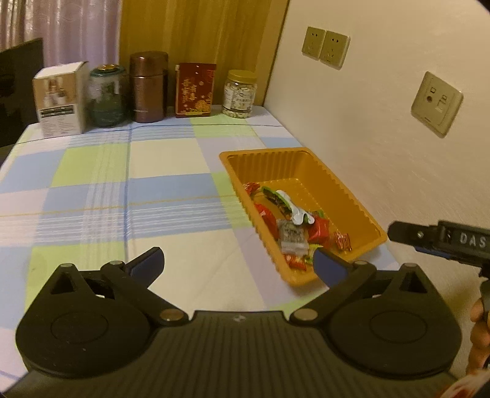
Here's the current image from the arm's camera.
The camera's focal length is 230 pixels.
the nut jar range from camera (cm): 64
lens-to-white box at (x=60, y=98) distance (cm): 41
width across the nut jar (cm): 10
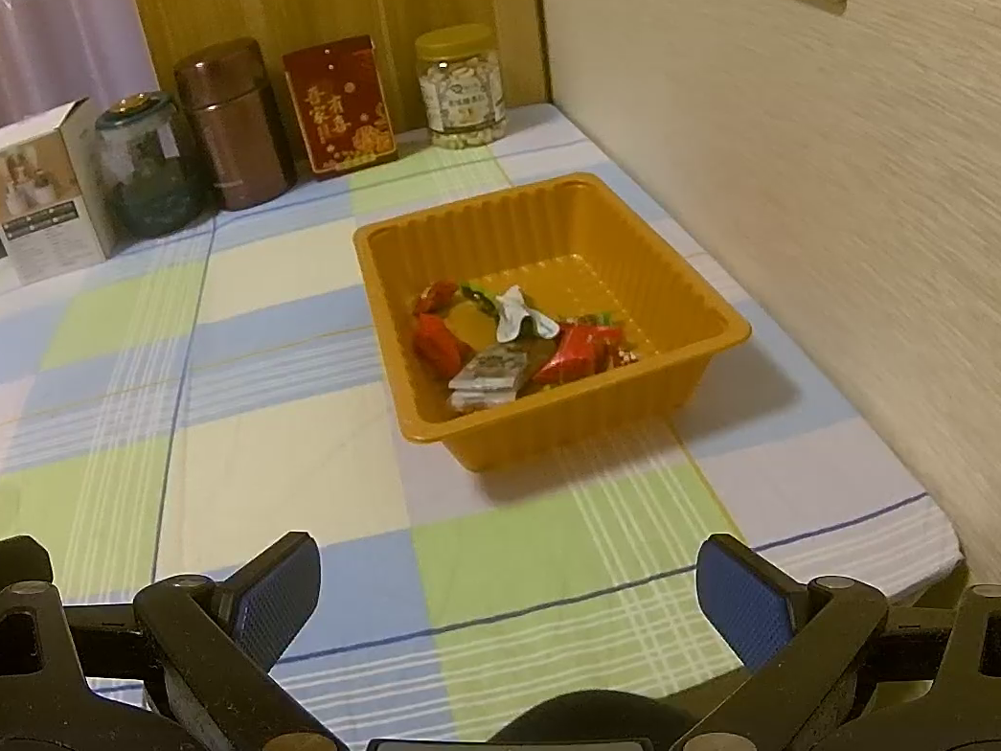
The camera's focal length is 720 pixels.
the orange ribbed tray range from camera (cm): 49
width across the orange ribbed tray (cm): 22
